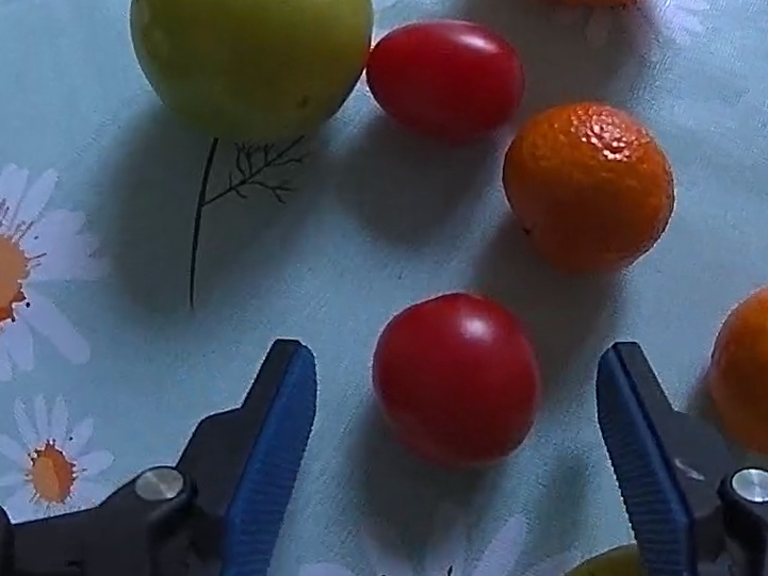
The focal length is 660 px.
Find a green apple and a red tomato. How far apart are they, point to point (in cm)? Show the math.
Green apple: at (250, 6), depth ~ 11.6 cm
Red tomato: at (452, 362), depth ~ 11.1 cm
Gap in the image plane ~ 7.5 cm
Depth gap = 11.6 - 11.1 = 0.5 cm
Straight-line distance = sqrt(gap in the image plane**2 + depth gap**2) = sqrt(7.5**2 + 0.5**2) = 7.5 cm
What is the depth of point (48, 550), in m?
0.065
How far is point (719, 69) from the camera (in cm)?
17.2
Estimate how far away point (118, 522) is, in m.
0.067
